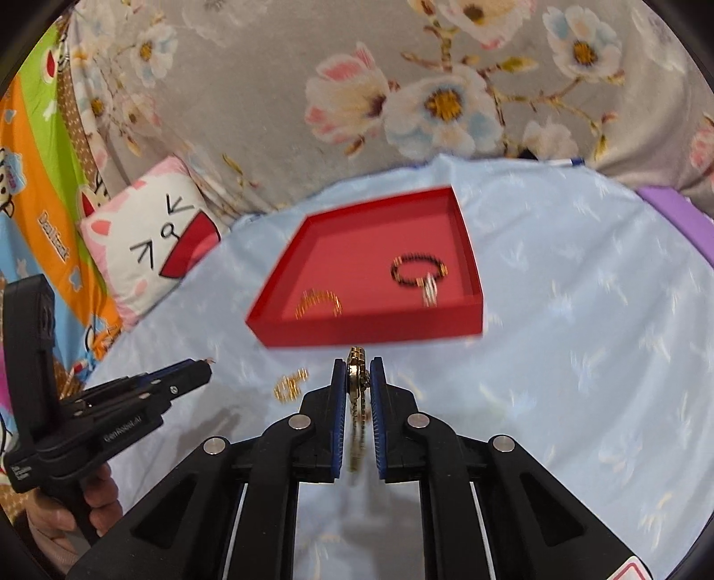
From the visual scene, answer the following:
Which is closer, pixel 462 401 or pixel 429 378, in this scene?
pixel 462 401

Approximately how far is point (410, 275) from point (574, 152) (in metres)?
0.454

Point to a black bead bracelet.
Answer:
(414,268)

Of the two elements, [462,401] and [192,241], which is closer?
[462,401]

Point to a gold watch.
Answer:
(357, 388)

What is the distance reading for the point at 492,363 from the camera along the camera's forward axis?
0.697 ft

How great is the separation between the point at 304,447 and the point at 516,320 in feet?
0.762

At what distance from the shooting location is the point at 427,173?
46.7 centimetres

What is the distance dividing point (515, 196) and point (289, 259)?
353 mm

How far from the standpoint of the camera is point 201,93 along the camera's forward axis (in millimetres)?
389

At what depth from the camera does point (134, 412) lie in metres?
0.094

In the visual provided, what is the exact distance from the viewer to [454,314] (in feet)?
0.727

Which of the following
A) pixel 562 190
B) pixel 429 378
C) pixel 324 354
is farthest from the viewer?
pixel 562 190

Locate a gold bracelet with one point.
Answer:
(317, 298)

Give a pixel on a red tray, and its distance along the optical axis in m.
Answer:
(370, 333), 0.257 m

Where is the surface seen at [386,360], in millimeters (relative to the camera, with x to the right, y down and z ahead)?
(26, 56, 254)

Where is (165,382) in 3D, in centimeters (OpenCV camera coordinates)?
(-12.4, 5.3, 14.0)

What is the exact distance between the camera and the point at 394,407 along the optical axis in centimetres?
8.8

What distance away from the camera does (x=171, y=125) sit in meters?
0.456

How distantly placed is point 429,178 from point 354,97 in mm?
206

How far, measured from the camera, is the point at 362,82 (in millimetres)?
373
